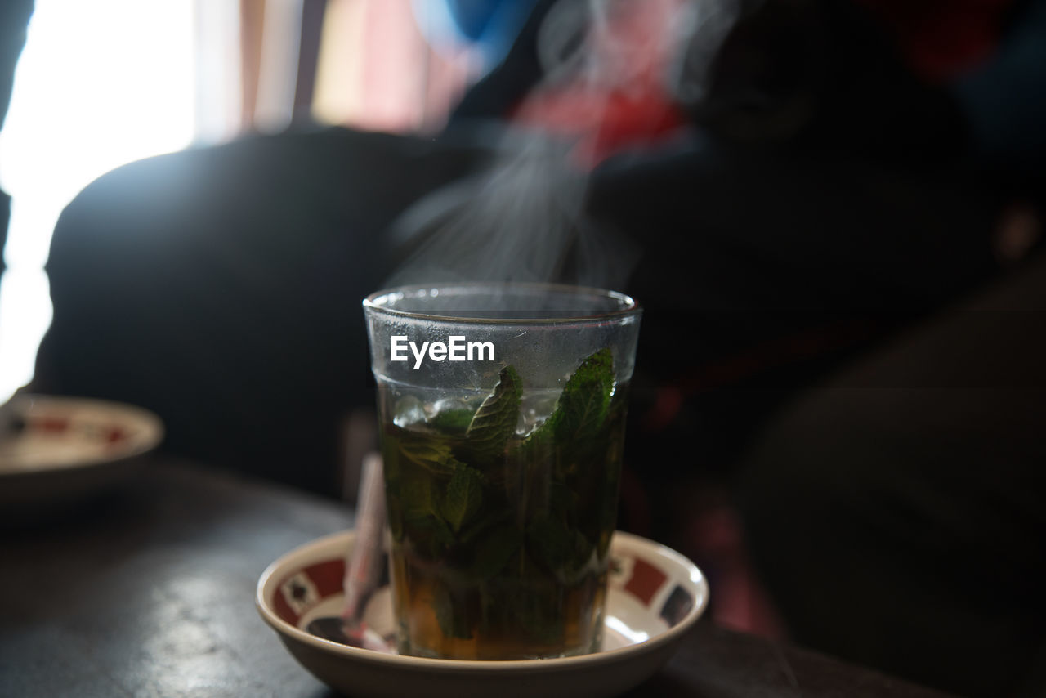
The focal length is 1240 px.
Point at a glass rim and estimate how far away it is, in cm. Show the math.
Position in the image: (476, 286)
Opposite edges: (363, 301), (641, 309)
Size in pixels = √((641 - 363)² + (309 - 301)²) = 278 px
True size ≈ 7.4 cm
Distance = focal length × true size / size in pixels = 1240 × 7.4 / 278 = 33.0 cm
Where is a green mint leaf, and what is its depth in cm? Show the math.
Position in the image: (496, 418)
Opposite edges: (477, 459), (515, 369)
Size in pixels = √((515 - 477)² + (459 - 369)²) = 98 px
True size ≈ 2.4 cm
Distance = focal length × true size / size in pixels = 1240 × 2.4 / 98 = 30.4 cm
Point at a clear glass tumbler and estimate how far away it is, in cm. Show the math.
Position in the image: (501, 460)
Opposite edges: (498, 658), (507, 284)
Size in pixels = √((507 - 498)² + (658 - 284)²) = 374 px
True size ≈ 9.4 cm
Distance = focal length × true size / size in pixels = 1240 × 9.4 / 374 = 31.2 cm
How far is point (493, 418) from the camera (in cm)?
30.3
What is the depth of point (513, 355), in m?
0.30
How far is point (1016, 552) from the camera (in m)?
0.47
